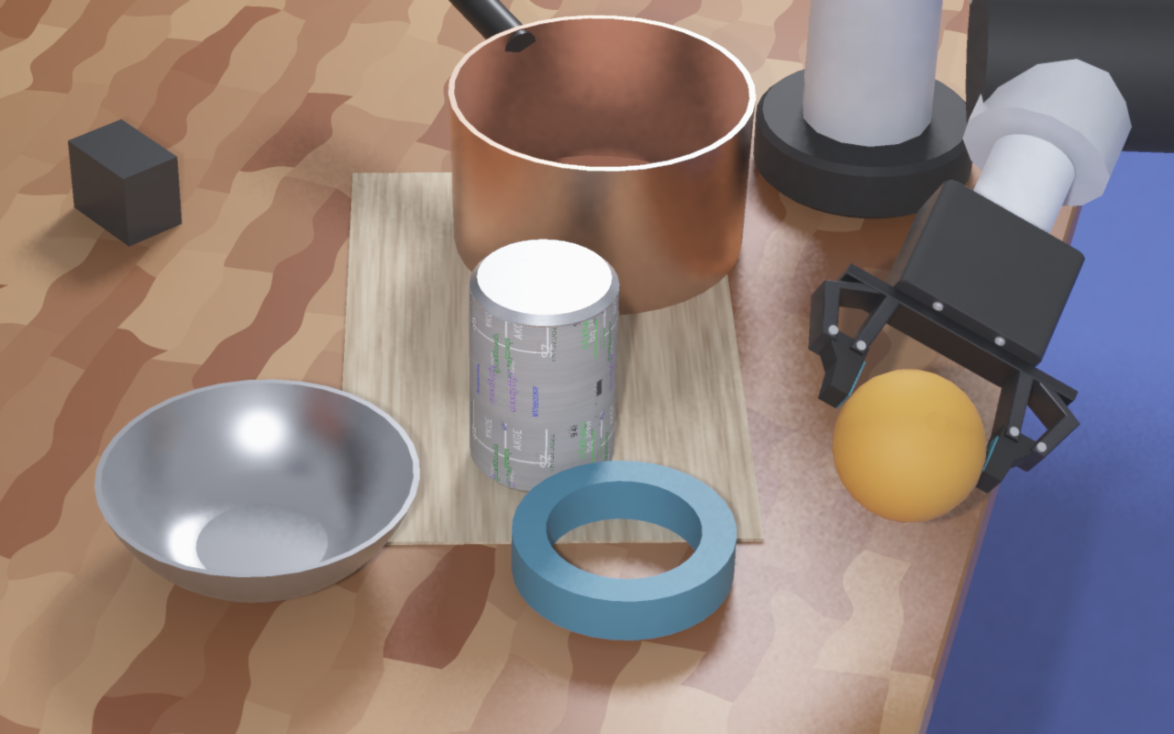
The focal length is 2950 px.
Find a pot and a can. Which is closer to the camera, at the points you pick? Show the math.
Pot: pixel (604, 121), depth ≈ 173.9 cm
Can: pixel (541, 361), depth ≈ 144.0 cm
Comparison: 144.0 < 173.9
Closer: can
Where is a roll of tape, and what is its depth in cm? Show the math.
Pixel: (615, 597)
Opposite edges: (512, 550), (735, 550)
Size in the image = 735 - 512 = 223 px
Physical size ≈ 10.7 cm
Distance = focal length × physical size / size in the image = 2950 × 10.7 / 223 = 141.5 cm
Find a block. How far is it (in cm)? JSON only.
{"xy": [125, 182], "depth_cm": 164.9}
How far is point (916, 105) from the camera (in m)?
1.707
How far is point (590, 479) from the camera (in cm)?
146.3
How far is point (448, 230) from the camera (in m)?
1.689
